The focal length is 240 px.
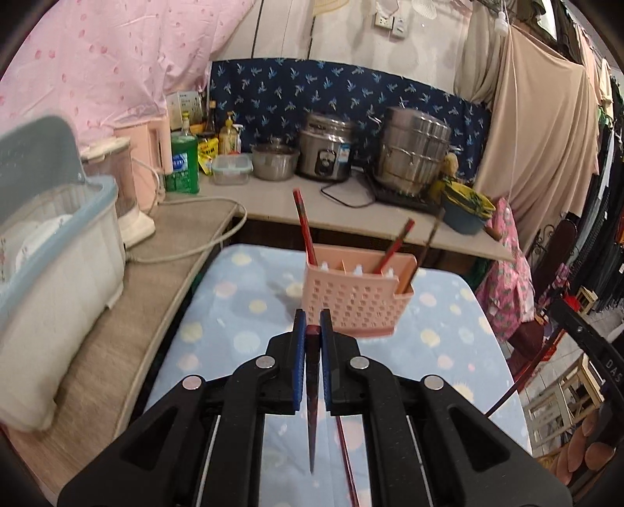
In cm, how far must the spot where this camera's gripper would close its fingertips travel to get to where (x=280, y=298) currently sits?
34.5

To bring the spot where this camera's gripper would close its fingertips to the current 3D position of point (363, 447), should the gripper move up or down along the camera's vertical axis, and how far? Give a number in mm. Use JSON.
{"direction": "down", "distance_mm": 238}

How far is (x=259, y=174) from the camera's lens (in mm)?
853

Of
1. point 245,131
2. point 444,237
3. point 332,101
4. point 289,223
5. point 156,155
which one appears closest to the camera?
point 156,155

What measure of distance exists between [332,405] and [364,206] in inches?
31.13

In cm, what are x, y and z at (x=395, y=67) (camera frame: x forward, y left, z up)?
(90.1, -42.2, 94.9)

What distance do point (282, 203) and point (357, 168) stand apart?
2.069 ft

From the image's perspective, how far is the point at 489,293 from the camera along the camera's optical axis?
0.858 metres

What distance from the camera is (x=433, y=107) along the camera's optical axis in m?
0.919

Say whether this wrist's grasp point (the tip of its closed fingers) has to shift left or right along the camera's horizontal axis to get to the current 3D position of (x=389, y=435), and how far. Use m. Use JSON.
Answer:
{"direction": "right", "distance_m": 0.020}

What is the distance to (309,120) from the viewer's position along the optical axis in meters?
0.817

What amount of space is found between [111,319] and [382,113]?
1224 millimetres

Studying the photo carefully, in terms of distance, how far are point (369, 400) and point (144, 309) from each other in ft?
1.244

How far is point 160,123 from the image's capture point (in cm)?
43.2

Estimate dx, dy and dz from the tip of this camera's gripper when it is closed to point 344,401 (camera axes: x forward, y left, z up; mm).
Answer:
(-65, -10, -12)

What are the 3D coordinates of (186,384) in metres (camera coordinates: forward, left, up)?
(0.063, 0.042, -0.044)

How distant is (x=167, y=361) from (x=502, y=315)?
1262 mm

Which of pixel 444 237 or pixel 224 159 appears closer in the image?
pixel 444 237

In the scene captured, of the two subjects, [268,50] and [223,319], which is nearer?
[223,319]

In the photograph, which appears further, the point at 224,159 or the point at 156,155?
the point at 224,159

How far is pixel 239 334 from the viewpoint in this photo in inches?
15.06

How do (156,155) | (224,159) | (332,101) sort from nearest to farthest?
(156,155) < (224,159) < (332,101)

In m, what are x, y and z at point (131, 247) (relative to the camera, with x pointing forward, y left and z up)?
(0.409, 0.392, 0.012)

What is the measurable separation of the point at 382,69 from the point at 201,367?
136.7 centimetres

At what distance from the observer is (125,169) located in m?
0.400

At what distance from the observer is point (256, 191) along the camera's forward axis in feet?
2.530

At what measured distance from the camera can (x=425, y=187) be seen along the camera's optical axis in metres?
0.833
